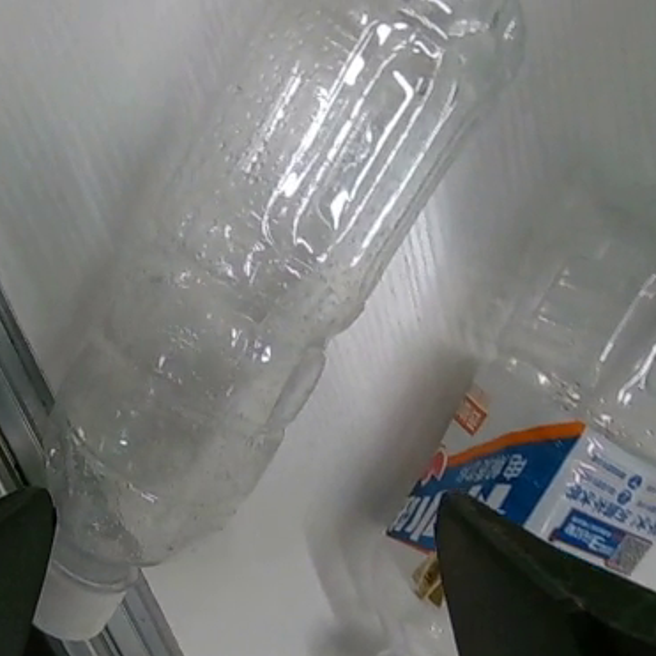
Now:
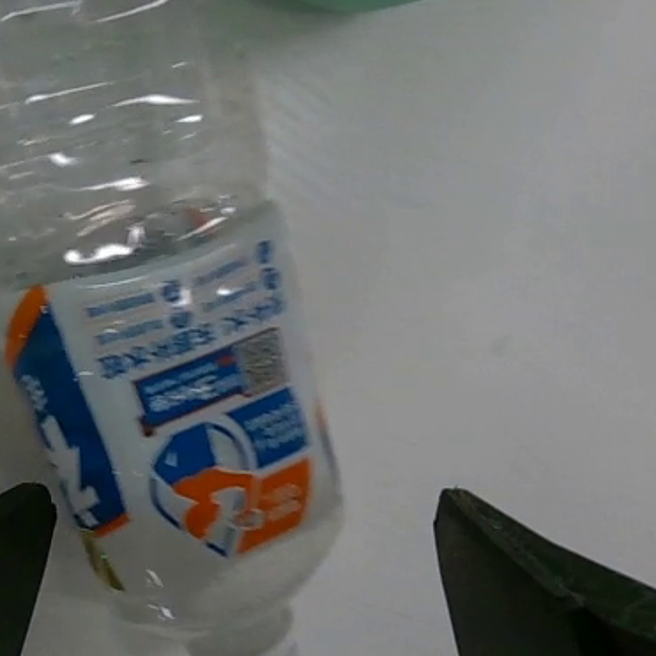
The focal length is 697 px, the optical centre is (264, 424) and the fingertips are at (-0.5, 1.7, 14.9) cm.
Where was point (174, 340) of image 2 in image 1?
[609, 505]
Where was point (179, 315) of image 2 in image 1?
[625, 496]
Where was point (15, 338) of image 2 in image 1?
[539, 433]
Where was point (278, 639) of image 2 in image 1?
out of view
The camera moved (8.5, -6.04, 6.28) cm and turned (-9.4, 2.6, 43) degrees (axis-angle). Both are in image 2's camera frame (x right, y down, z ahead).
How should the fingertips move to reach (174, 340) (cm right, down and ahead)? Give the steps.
Match in image 1: (609, 505)
Lens distortion: small
Without the rotation = (609, 505) rotated by (9.4, -2.6, -43) degrees = (502, 154)
Parallax in x = 502 − 174 = 328 px
Pixels from centre = 502 − 264 = 238 px
Depth = (focal length × move right − pixels from centre × move ahead) / parallax = (697 × 8.5 − 238 × 6.28) / 328 = (5924.5 − 1494.64) / 328 = 4429.86 / 328 = 13.5 cm
Right of the camera = (x − centre x) × depth / focal length = (174 − 264) × 13.5 / 697 = -1.7 cm
Down from the camera = (y − centre y) × depth / focal length = (340 − 424) × 13.5 / 697 = -1.6 cm
Offset = (right, down, depth) − fingertips = (-1.7, -1.6, 13.5) − (-0.5, 1.7, 14.9) = (-1.2, -3.3, -1.4) cm
Between the fingers? no
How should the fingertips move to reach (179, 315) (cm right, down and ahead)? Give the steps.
Match in image 1: (625, 496)
Lens distortion: small
Without the rotation = (625, 496) rotated by (9.4, -2.6, -43) degrees = (509, 136)
Parallax in x = 509 − 179 = 330 px
Pixels from centre = 509 − 264 = 245 px
Depth = (focal length × move right − pixels from centre × move ahead) / parallax = (697 × 8.5 − 245 × 6.28) / 330 = (5924.5 − 1538.6) / 330 = 4385.9 / 330 = 13.3 cm
Right of the camera = (x − centre x) × depth / focal length = (179 − 264) × 13.3 / 697 = -1.6 cm
Down from the camera = (y − centre y) × depth / focal length = (315 − 424) × 13.3 / 697 = -2.1 cm
Offset = (right, down, depth) − fingertips = (-1.6, -2.1, 13.3) − (-0.5, 1.7, 14.9) = (-1.1, -3.8, -1.6) cm
Between the fingers? no
